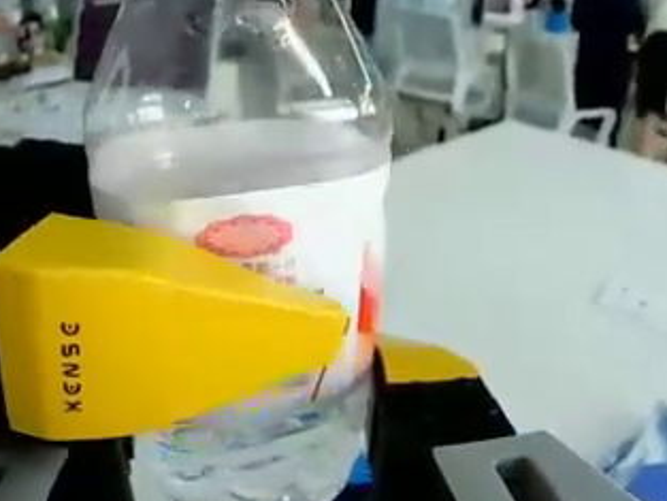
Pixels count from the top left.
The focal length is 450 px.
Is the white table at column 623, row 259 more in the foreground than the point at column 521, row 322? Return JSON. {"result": false}
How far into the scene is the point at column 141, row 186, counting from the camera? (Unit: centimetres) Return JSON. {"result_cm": 6.5}
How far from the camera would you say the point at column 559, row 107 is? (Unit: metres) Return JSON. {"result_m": 2.184}
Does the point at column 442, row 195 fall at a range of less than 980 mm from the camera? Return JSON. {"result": true}
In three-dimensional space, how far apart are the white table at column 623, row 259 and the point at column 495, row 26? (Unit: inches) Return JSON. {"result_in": 119.5}
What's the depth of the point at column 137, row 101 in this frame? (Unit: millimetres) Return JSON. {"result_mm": 63}
